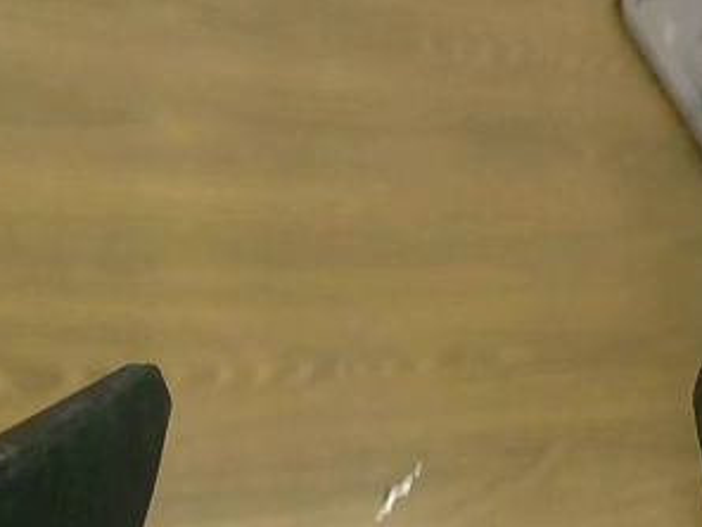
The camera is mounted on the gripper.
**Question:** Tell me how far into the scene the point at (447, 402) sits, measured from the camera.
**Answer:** Roughly 0.553 meters.

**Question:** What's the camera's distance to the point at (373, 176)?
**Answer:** Roughly 0.575 meters.

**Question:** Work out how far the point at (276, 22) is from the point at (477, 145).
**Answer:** Roughly 0.151 meters.

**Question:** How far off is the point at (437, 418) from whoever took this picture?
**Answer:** Roughly 0.547 meters.

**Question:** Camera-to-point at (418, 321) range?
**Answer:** Roughly 0.561 meters.

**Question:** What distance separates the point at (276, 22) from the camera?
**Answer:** Roughly 0.580 meters.

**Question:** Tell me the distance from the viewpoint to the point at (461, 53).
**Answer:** Roughly 0.627 meters.

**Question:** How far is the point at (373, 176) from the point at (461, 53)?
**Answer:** Roughly 0.119 meters.

